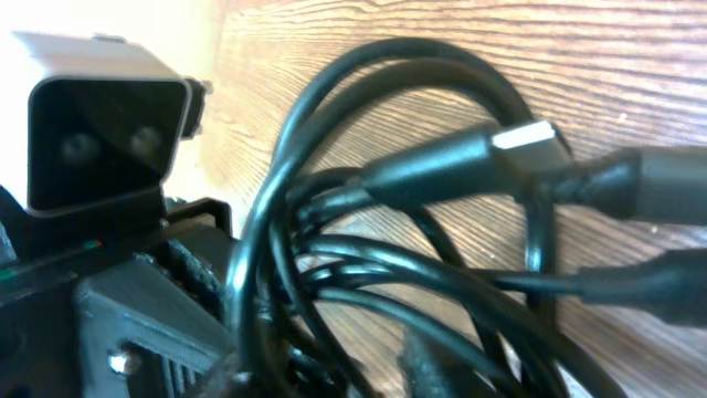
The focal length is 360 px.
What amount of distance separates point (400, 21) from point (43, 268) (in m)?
0.231

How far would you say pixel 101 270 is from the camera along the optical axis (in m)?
0.107

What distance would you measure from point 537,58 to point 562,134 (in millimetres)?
38

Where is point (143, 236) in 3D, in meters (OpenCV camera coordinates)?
(-0.076, 0.014, 0.131)

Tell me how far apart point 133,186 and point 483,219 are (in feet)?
0.487

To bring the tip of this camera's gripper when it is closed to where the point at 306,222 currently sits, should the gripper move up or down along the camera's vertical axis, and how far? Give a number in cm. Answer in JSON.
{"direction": "up", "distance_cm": 2.8}

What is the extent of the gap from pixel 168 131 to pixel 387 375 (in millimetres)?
188

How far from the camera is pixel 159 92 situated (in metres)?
0.101

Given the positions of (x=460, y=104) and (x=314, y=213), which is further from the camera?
(x=460, y=104)

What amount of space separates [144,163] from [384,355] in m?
0.179

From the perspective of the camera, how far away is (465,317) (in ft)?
0.587

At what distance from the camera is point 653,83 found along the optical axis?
12.4 cm

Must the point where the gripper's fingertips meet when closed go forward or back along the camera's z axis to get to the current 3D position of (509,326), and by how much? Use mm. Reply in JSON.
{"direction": "back", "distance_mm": 17}

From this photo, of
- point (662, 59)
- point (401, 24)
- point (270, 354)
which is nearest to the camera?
point (270, 354)

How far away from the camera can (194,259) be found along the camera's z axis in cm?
12.3

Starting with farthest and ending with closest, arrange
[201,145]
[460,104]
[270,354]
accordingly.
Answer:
[201,145] > [460,104] > [270,354]

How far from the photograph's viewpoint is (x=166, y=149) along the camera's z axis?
0.115 meters

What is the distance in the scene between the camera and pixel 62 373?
105mm

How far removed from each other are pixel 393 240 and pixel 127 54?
0.170 m

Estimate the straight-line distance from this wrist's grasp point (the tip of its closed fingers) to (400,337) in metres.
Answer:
0.132

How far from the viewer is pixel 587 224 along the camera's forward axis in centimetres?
13.7

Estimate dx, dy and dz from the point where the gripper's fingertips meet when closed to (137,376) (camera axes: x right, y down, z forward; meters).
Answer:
(-0.063, 0.019, 0.011)

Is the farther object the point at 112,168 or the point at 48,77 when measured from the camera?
the point at 112,168

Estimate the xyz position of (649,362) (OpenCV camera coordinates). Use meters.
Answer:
(0.099, 0.055, 0.118)

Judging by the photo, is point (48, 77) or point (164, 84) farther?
point (164, 84)

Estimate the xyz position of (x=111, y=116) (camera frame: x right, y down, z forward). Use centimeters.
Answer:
(-6.3, -2.1, 9.3)

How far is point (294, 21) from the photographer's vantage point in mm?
392
